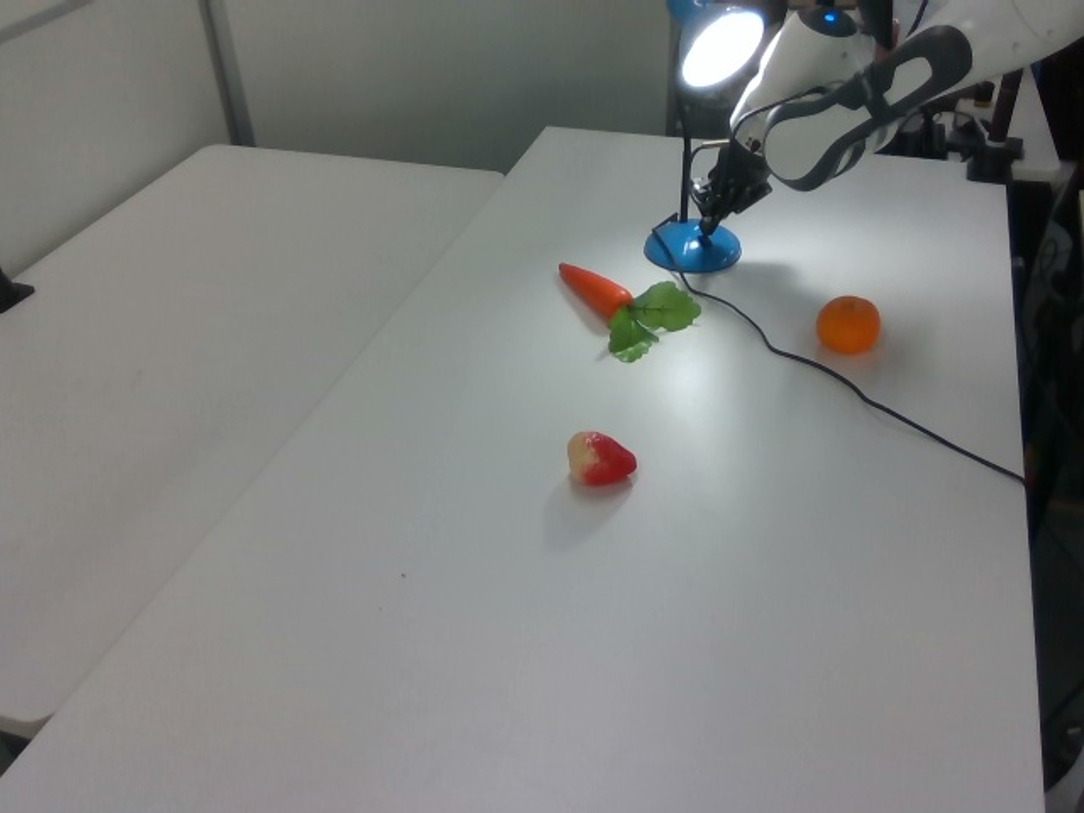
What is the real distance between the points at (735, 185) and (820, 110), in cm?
27.5
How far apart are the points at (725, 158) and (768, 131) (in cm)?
17.4
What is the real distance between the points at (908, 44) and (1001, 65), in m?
0.089
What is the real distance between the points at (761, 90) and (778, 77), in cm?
3.5
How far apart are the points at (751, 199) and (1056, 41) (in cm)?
48.3
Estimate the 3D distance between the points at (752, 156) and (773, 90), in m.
0.106
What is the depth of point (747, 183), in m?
1.325
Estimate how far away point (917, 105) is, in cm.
103.3
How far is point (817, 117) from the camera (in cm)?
109.5
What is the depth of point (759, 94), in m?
1.227
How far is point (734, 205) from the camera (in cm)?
139.3
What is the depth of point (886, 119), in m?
1.050
